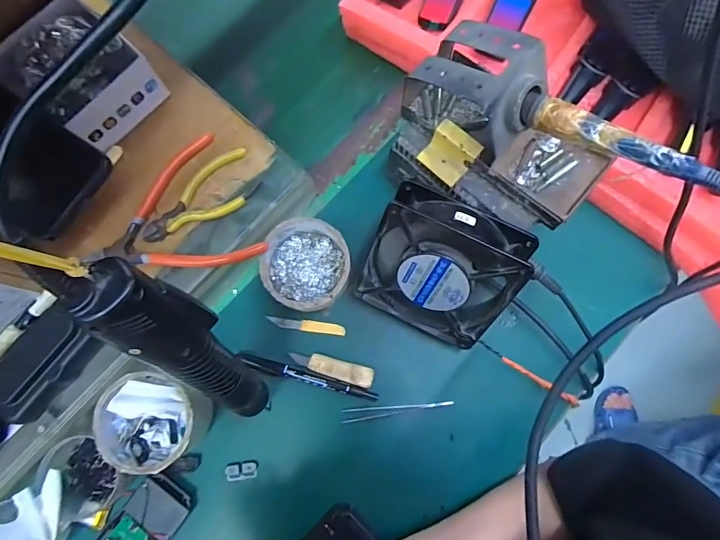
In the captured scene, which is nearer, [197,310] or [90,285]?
[90,285]

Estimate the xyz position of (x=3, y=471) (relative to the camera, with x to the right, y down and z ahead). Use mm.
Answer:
(-291, 164, 347)

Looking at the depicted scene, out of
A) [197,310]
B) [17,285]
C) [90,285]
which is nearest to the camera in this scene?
[90,285]

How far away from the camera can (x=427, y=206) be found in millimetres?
355

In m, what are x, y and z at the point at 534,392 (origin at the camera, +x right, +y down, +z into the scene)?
(0.164, 0.116, 0.410)

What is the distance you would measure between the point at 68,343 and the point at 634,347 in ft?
4.305

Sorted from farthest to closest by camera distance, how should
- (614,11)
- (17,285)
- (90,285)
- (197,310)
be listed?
1. (614,11)
2. (17,285)
3. (197,310)
4. (90,285)

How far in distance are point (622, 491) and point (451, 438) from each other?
145 millimetres

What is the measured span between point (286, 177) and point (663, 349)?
3.982 feet

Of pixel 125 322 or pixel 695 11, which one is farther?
pixel 695 11

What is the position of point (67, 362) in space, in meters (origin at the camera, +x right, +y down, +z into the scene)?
(-0.237, 0.075, 0.344)

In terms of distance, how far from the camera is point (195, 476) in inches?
15.66

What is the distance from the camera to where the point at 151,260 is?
37.2cm

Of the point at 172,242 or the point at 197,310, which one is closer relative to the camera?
the point at 197,310

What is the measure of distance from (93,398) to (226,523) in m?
0.166

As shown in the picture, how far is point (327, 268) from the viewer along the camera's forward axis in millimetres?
411

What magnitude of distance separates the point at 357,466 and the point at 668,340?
3.702 ft

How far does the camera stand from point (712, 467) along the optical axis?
74.2 centimetres

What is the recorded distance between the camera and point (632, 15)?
14.76 inches

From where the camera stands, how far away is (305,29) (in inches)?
20.21

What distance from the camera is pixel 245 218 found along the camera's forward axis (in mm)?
384

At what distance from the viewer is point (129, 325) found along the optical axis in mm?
214

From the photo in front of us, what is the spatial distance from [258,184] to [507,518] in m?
0.355
